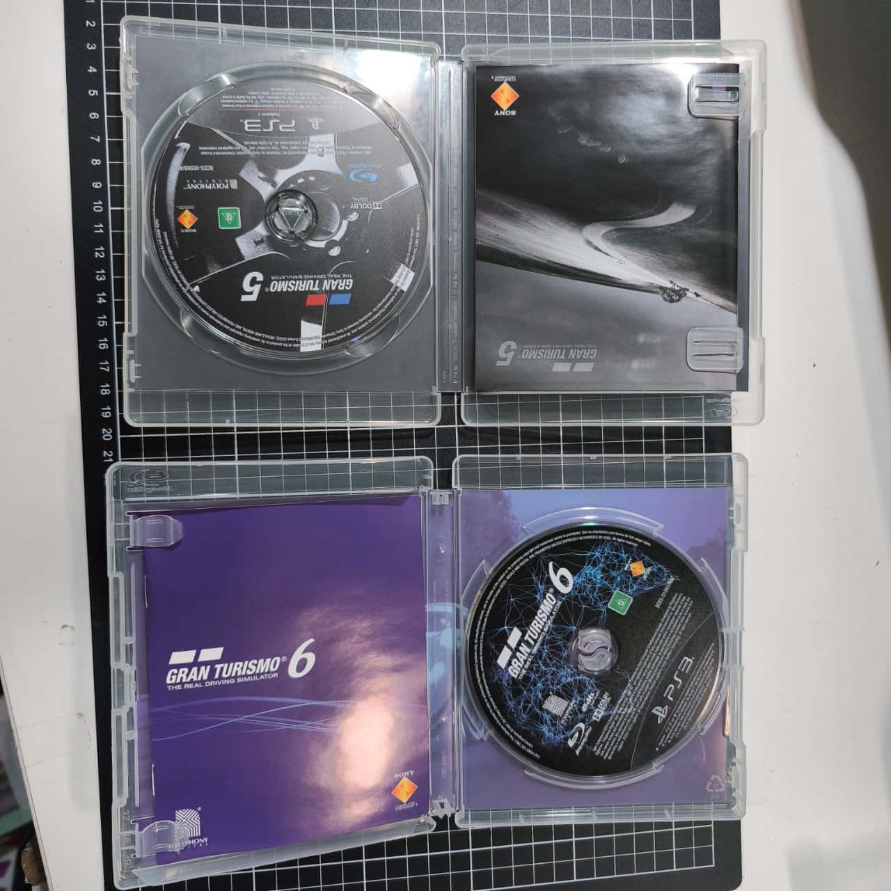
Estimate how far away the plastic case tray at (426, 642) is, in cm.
35.4
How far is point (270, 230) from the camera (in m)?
0.344
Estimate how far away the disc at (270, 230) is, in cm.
34.5
